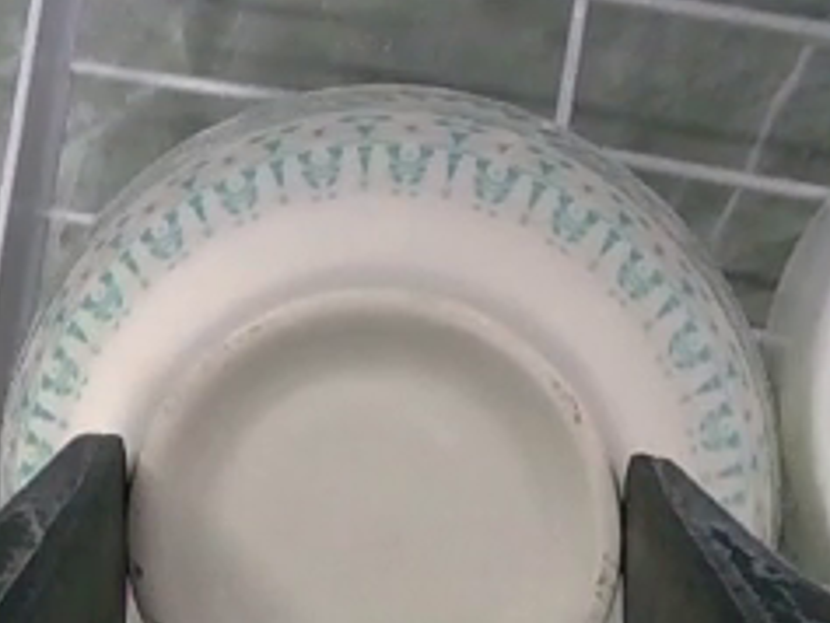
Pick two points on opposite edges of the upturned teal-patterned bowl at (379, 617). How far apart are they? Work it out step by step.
Real size ≈ 7.6 cm
Edges: (50, 301), (616, 610)
Size in the image = sqrt((616 - 50)^2 + (610 - 301)^2) = 645 px
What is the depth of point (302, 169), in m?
0.165
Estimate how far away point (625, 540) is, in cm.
14.3
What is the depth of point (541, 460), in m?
0.147
